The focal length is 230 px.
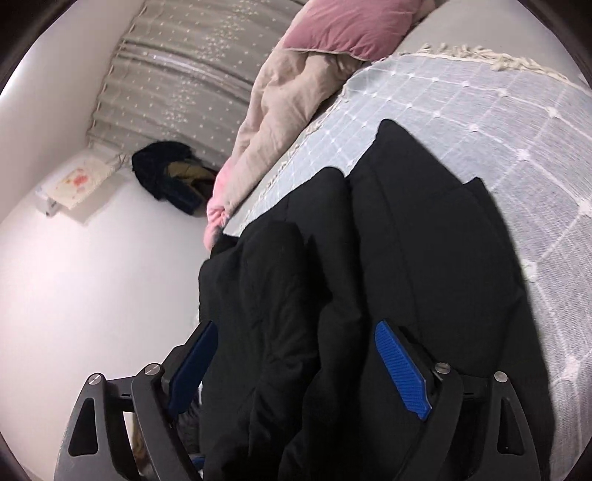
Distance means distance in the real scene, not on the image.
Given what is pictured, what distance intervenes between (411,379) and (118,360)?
156.3cm

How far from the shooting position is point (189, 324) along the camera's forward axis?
1.452m

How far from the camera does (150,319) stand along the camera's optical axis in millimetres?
1278

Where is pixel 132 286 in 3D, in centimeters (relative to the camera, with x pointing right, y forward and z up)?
(-117.2, 131.5, -19.4)

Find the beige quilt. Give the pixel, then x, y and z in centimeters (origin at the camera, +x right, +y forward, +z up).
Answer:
[281, 121], at (-4.9, 67.1, 46.4)

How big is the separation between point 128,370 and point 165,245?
1066mm

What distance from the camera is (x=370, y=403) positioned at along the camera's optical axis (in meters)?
0.117

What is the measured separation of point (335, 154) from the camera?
1.290 feet

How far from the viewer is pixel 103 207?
1426mm

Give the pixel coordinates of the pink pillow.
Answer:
[352, 26]

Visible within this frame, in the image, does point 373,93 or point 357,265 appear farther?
point 373,93

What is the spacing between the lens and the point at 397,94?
0.285 meters

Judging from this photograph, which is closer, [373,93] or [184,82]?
[373,93]

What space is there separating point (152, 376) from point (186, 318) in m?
1.630

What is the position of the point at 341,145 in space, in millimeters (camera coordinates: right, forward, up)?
(86, 387, 215)

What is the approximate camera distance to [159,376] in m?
0.063

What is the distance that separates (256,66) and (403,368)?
223.7 centimetres

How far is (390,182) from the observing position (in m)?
0.195

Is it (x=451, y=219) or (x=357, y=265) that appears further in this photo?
(x=357, y=265)
